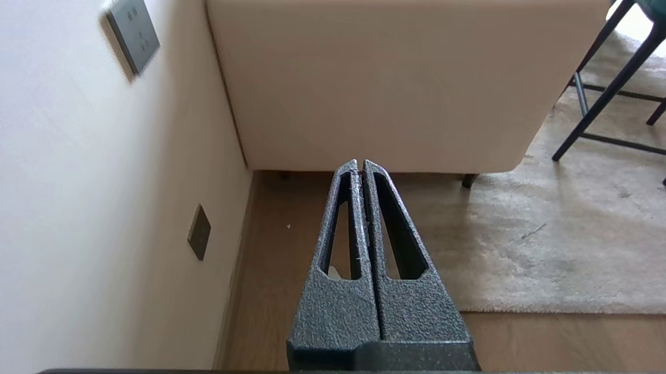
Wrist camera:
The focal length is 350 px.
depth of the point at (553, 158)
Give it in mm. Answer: 1340 millimetres
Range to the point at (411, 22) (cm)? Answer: 73.0 centimetres
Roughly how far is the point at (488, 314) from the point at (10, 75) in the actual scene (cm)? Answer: 107.0 centimetres
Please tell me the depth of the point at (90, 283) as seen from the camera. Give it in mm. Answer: 375 millimetres
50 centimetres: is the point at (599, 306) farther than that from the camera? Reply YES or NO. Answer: YES
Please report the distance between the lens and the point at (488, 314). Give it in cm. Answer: 96.7 centimetres
